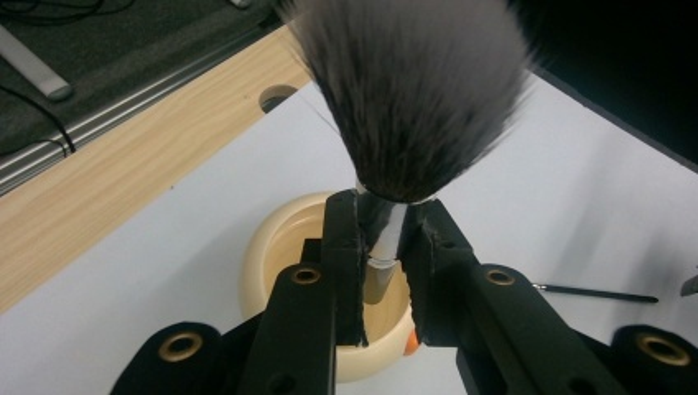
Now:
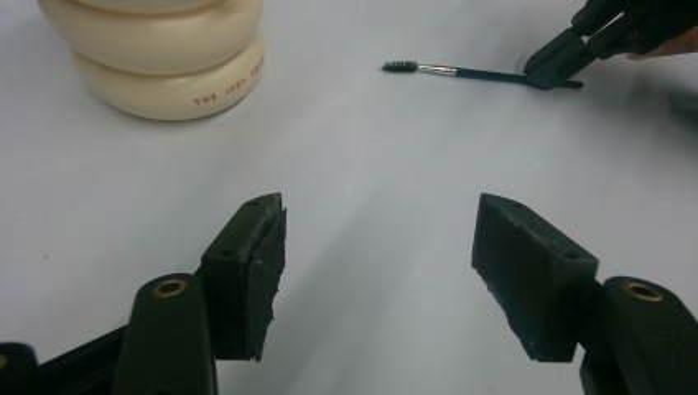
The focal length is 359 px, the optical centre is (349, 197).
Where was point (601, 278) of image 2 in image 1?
out of view
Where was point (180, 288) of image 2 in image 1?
on the gripper
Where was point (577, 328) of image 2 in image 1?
on the gripper
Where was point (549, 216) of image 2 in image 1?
out of view
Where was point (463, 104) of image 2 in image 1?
hidden
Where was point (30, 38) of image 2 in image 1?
[203, 281]
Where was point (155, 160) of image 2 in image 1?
out of view
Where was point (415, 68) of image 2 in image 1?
hidden
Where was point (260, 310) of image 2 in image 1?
on the gripper
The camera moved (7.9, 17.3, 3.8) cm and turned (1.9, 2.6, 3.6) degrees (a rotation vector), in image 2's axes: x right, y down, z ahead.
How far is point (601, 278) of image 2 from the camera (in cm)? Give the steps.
Match in image 1: out of view, so can't triangulate
Depth ≈ 20.5 cm
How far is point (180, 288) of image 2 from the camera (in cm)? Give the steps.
Match in image 1: it moves with the camera, so can't triangulate
Depth ≈ 6.6 cm
